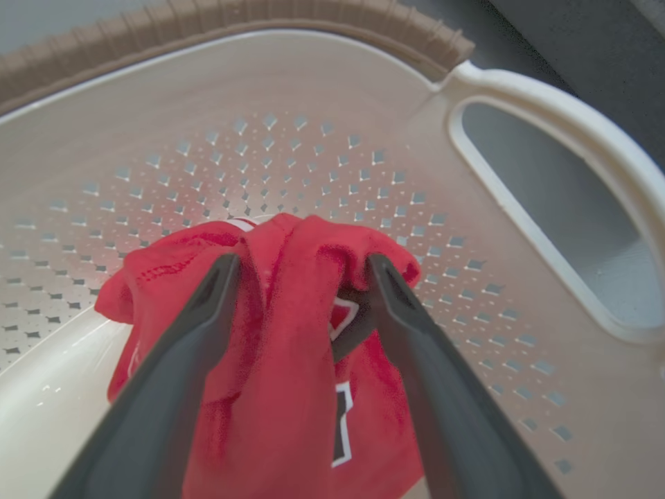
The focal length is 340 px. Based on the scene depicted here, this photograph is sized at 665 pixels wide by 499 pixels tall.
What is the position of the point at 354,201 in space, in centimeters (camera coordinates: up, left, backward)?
(2.5, -1.1, -17.7)

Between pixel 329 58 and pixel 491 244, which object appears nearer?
pixel 329 58

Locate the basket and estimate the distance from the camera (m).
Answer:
(635, 180), 0.089 m

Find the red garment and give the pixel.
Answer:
(280, 388)

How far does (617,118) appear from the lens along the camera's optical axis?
27.0 cm

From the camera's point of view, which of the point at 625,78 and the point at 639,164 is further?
the point at 625,78

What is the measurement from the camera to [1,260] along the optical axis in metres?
0.114

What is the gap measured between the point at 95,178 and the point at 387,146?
11.3 centimetres

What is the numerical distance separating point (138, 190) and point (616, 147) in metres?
0.159

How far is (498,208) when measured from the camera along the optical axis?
12.7cm

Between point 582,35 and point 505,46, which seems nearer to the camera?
point 582,35

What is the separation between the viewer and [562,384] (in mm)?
138

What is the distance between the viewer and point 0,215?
101mm

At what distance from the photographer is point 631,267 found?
1.008 feet

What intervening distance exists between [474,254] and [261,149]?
4.09 inches

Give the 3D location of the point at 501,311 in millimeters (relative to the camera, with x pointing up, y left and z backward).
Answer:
(-27, -73, -151)

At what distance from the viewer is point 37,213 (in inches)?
4.35

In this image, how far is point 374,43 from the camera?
4.33 inches

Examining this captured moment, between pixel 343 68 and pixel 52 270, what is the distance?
0.472ft
